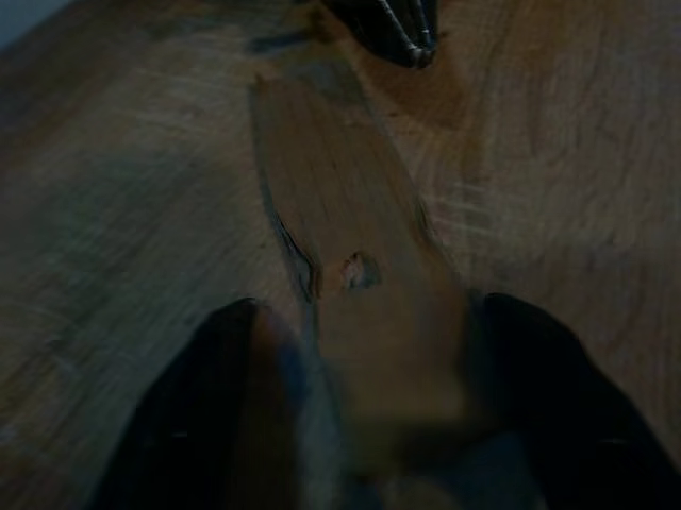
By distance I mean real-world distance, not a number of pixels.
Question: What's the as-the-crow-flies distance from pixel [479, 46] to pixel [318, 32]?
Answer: Straight line: 7.0 centimetres.

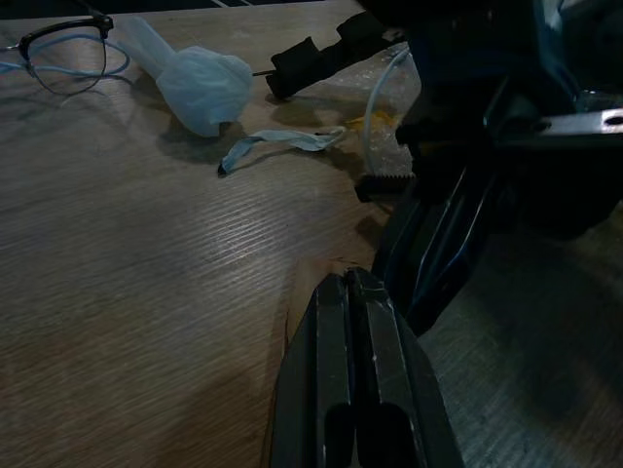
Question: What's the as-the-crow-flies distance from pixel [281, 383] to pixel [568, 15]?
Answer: Straight line: 20.9 centimetres.

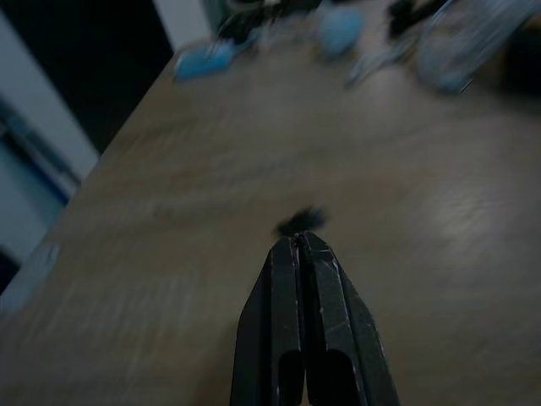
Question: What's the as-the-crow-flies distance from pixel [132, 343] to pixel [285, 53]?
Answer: Straight line: 42.6 centimetres.

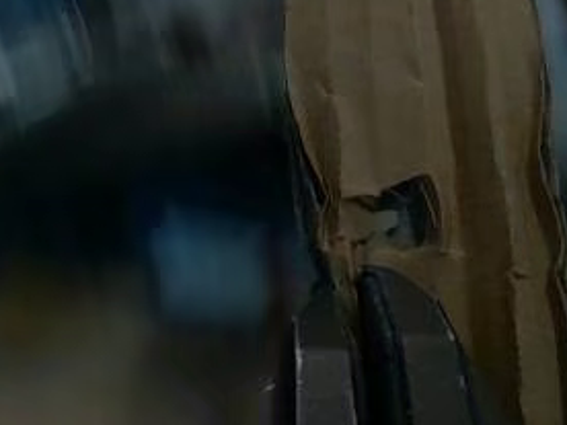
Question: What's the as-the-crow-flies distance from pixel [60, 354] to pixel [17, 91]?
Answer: Straight line: 11.7 centimetres.

